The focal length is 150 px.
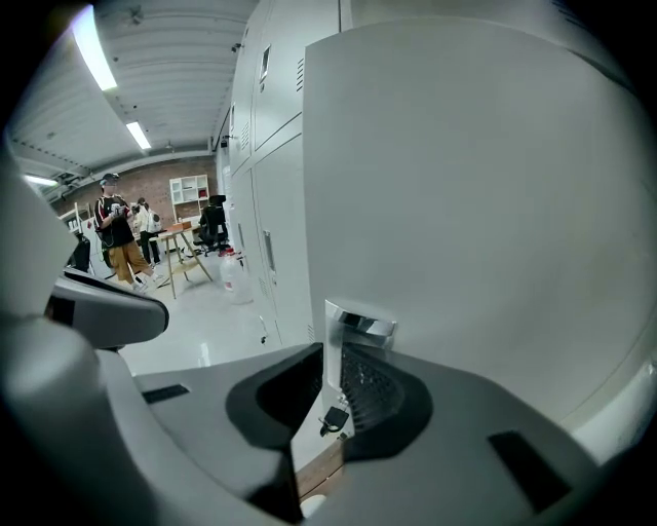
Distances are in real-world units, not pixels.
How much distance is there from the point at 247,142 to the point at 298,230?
0.994ft

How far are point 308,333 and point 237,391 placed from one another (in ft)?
0.903

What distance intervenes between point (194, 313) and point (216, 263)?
1527 millimetres

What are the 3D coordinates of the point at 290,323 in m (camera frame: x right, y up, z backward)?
(-0.104, -0.153, -0.381)

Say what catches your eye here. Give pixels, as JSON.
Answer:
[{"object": "locker door", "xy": [481, 204]}]

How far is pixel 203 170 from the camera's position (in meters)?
3.259

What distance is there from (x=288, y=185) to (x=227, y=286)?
1445mm

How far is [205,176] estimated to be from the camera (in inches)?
132.17

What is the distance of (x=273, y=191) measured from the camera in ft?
0.823

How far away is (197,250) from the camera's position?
314.4 centimetres

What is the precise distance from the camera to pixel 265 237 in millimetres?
341

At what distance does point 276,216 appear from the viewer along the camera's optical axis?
266 millimetres

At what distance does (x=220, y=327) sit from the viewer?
1143 mm

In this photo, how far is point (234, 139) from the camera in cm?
37.6

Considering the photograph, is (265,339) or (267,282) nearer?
(267,282)

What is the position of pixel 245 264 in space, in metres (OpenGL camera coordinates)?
(-0.352, -0.001, -0.601)

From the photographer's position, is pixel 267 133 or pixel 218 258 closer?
pixel 267 133

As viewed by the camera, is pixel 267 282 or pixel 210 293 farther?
pixel 210 293
